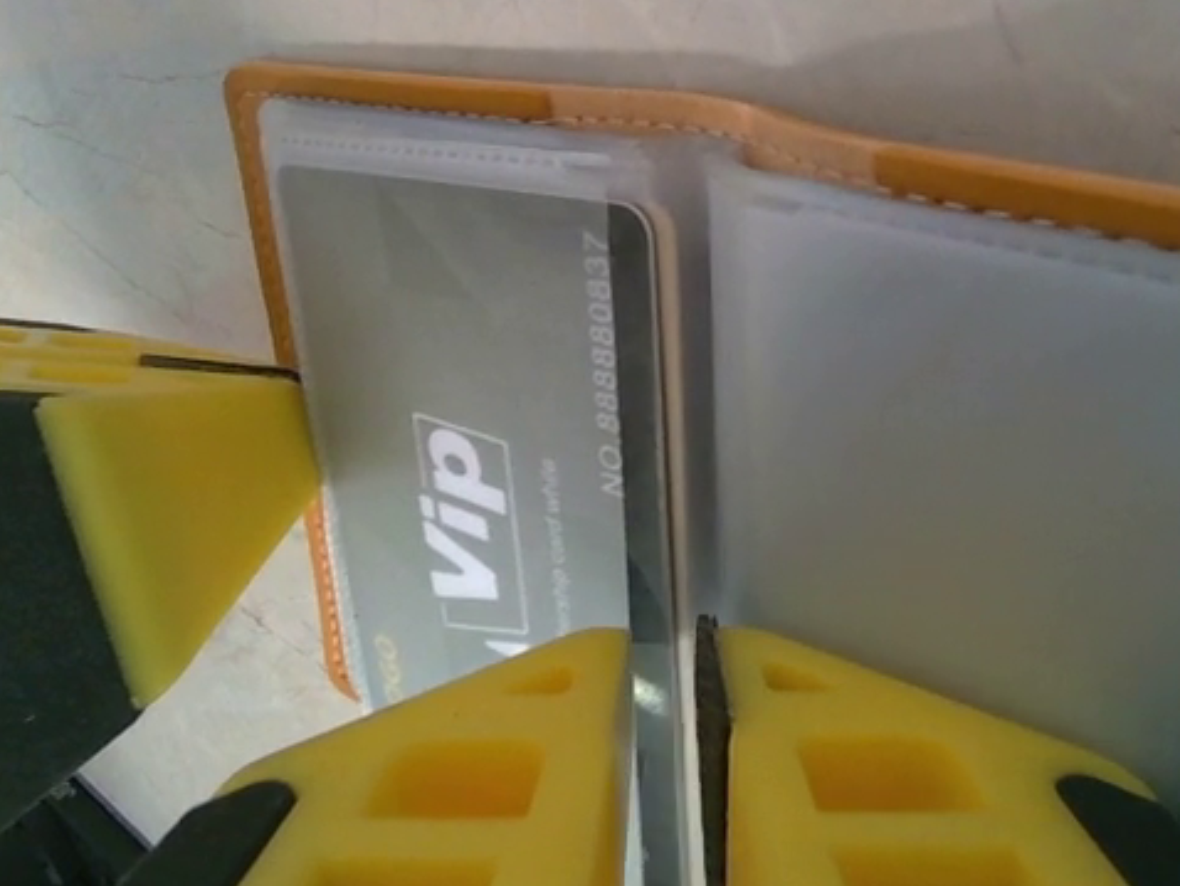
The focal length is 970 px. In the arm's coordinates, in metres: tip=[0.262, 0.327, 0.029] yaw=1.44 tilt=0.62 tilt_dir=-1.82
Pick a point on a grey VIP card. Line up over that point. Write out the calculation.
Grey VIP card: pixel (492, 433)
Going straight down, the gripper lands at: (667, 677)
Offset right in the picture ≈ -0.021 m
Offset up in the picture ≈ 0.020 m
Picture right, in the arm's axes = (cos(yaw), sin(yaw)) = (cos(1.44), sin(1.44)) = (0.130, 0.991)
Picture up, in the arm's axes = (-sin(yaw), cos(yaw)) = (-0.991, 0.130)
Move = offset right × picture right + offset up × picture up = -0.021 × (0.130, 0.991) + 0.020 × (-0.991, 0.130) = (-0.023, -0.018) m
Goal = tip + move = (0.262, 0.327) + (-0.023, -0.018) = (0.239, 0.309) m
Distance to move = √((-0.023)² + (-0.018)²) = 0.029 m
Lined up before moving (within 0.02 m)? 0.029 ≥ 0.02, so no
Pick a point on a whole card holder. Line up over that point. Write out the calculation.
Whole card holder: pixel (1060, 198)
Going straight down, the gripper lands at: (667, 677)
Offset right in the picture ≈ 0.026 m
Offset up in the picture ≈ 0.049 m
Picture right, in the arm's axes = (cos(yaw), sin(yaw)) = (cos(1.44), sin(1.44)) = (0.130, 0.991)
Picture up, in the arm's axes = (-sin(yaw), cos(yaw)) = (-0.991, 0.130)
Move = offset right × picture right + offset up × picture up = 0.026 × (0.130, 0.991) + 0.049 × (-0.991, 0.130) = (-0.045, 0.032) m
Goal = tip + move = (0.262, 0.327) + (-0.045, 0.032) = (0.217, 0.359) m
Distance to move = √((-0.045)² + 0.032²) = 0.055 m
Lined up before moving (within 0.02 m)? 0.055 ≥ 0.02, so no
